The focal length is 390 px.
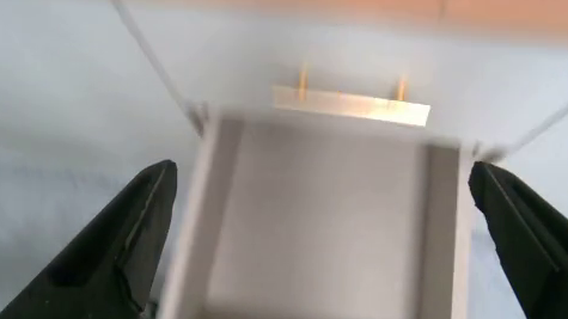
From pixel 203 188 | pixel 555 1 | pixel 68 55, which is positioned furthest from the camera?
pixel 203 188

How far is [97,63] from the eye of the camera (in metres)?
0.384

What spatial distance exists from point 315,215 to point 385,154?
0.155 m

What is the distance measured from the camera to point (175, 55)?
345 mm

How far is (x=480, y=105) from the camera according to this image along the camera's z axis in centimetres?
33.8

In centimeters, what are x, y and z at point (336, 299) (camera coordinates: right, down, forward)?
(8.0, 21.4, 58.2)

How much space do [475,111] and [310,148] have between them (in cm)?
33.5

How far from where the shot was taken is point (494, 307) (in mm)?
850

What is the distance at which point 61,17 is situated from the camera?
316 mm

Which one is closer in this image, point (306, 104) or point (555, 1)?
point (555, 1)

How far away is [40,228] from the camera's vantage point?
1.014 metres

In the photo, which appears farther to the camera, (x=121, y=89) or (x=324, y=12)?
(x=121, y=89)

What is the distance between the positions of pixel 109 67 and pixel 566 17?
0.375 metres

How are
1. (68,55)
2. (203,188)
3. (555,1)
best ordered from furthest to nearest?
(203,188)
(68,55)
(555,1)

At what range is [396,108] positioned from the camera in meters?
0.364

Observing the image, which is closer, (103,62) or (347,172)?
(103,62)

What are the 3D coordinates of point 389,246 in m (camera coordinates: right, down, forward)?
(0.166, 0.138, 0.604)

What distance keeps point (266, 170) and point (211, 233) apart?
145 millimetres

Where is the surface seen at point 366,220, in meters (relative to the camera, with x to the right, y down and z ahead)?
(0.134, 0.099, 0.624)

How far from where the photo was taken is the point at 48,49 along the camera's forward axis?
37.2cm

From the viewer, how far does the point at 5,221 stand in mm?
1027

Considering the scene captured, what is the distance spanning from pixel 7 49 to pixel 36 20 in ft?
0.286

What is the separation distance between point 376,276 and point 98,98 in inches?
17.90
